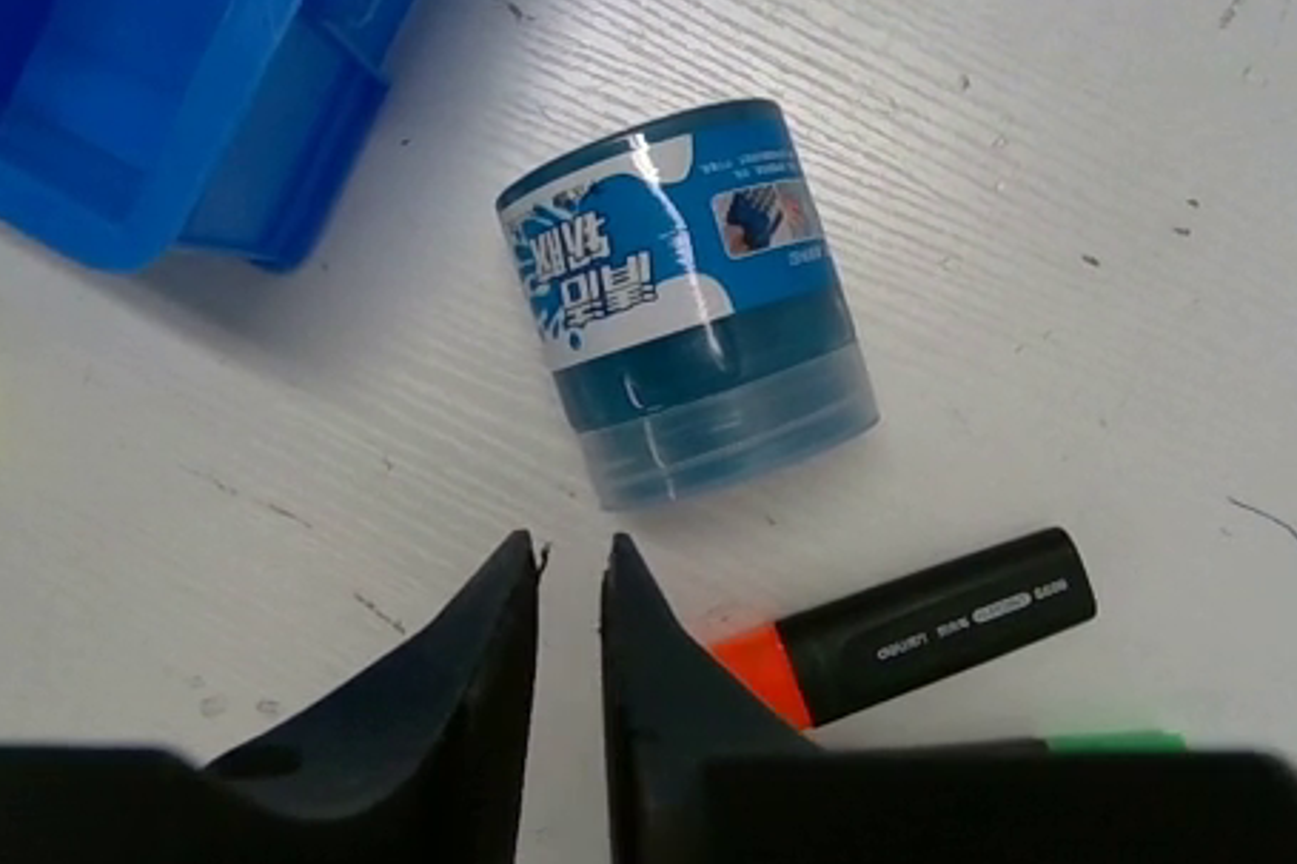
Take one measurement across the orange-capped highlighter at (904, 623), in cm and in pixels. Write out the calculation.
Physical span ≈ 2.5 cm
Edges: (890, 582), (925, 684)
Span in the image = √((925 − 890)² + (684 − 582)²) = 108 px
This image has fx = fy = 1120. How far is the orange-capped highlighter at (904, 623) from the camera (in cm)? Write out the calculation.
Depth = focal length × physical span ÷ span in the image = 1120 × 2.5 ÷ 108 = 25.9 cm
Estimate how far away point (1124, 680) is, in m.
0.273
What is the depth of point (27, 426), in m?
0.290
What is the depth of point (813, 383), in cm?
21.4
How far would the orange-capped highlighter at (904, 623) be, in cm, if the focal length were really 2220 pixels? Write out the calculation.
Depth = focal length × physical span ÷ span in the image = 2220 × 2.5 ÷ 108 = 51.4 cm
